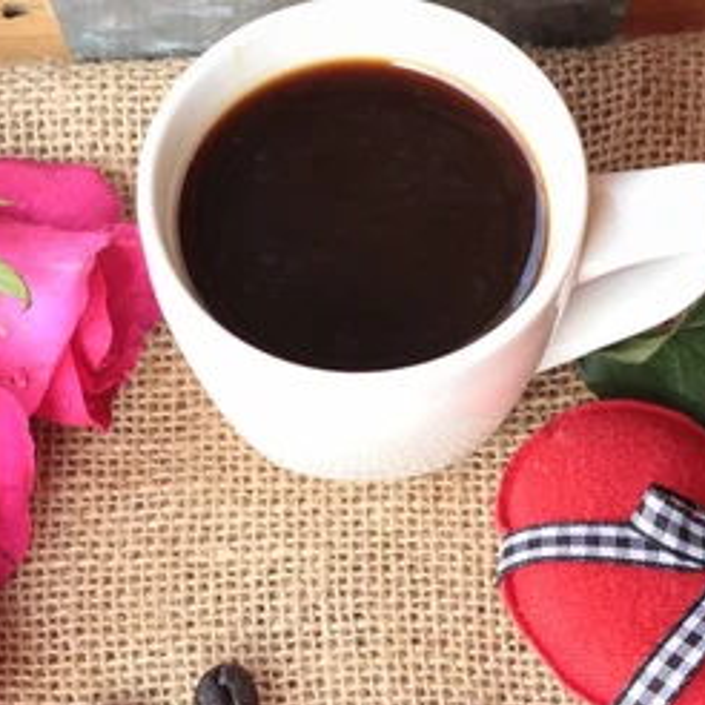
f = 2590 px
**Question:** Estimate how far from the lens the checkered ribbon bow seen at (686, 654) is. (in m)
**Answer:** 0.445

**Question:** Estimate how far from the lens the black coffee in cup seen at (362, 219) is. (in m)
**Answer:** 0.429

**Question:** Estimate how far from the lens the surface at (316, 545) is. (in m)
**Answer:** 0.474

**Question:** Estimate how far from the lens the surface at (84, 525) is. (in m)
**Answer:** 0.478

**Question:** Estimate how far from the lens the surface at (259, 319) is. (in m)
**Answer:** 0.427

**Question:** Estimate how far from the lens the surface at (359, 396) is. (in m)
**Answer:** 0.412

